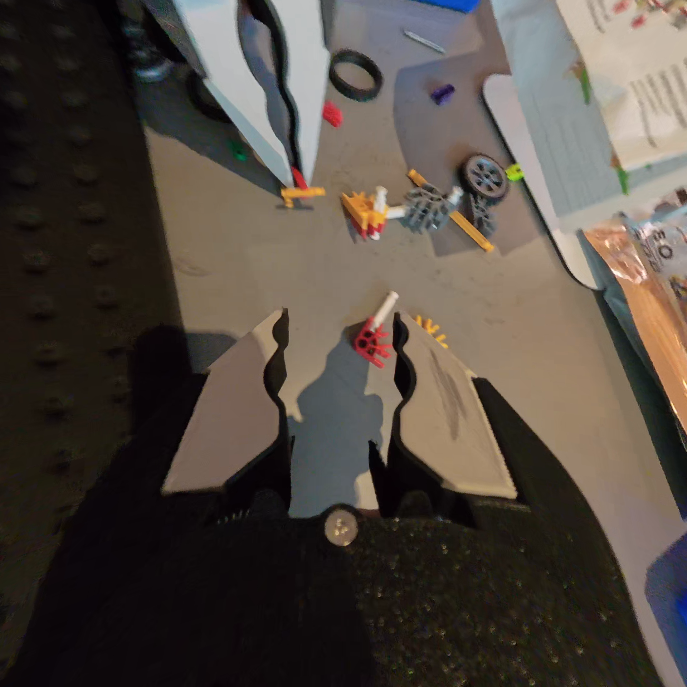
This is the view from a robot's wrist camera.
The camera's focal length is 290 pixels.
Please tell me the depth of point (316, 436) as seen from the camera.
Around 16 centimeters
Check: the white rod at pixel (384, 306) nearer than 44 centimeters to camera? (yes/no)
Yes
Next: point (114, 184) or point (148, 449), which is closer to the camera?
Point (148, 449)
Distance of point (672, 31) from camera < 24 centimeters? (yes/no)
Yes
Which is the closer of the two, point (237, 321) or point (668, 300)?
Point (237, 321)
What's the distance from my viewpoint to point (183, 186)?
Around 18 centimeters
